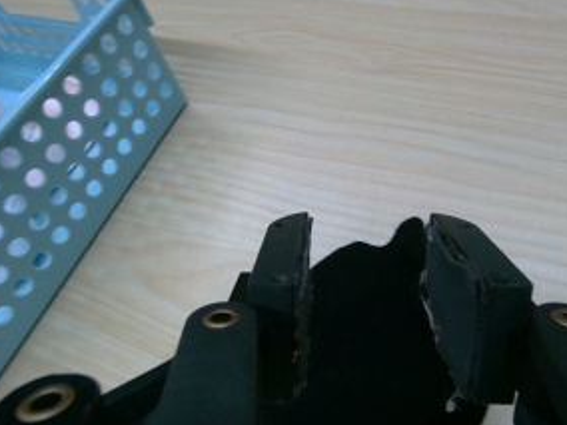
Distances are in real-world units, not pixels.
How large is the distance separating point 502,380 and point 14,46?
1.285 ft

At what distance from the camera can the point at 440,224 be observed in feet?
0.310

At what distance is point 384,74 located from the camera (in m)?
0.270

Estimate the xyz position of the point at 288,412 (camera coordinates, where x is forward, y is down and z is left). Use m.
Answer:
(0.182, 0.085, -0.002)

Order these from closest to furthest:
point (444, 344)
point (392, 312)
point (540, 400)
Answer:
point (540, 400), point (444, 344), point (392, 312)

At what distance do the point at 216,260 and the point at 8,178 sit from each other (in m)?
0.098

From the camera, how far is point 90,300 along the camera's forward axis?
9.41 inches

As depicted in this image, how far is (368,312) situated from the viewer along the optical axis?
19.5 cm

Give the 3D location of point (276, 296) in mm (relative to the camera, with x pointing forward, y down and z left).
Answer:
(75, 14, 1)

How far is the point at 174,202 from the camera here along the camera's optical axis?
10.20 inches

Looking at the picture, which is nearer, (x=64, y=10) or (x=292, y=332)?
(x=292, y=332)

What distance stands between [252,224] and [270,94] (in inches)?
3.80

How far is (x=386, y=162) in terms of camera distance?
23.6 centimetres

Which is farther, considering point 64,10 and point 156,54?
point 64,10

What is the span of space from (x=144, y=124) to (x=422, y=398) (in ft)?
0.697

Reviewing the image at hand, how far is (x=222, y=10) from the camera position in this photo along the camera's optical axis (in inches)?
13.73

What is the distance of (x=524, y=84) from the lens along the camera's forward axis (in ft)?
0.784

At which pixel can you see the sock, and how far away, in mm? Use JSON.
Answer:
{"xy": [364, 320], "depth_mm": 193}
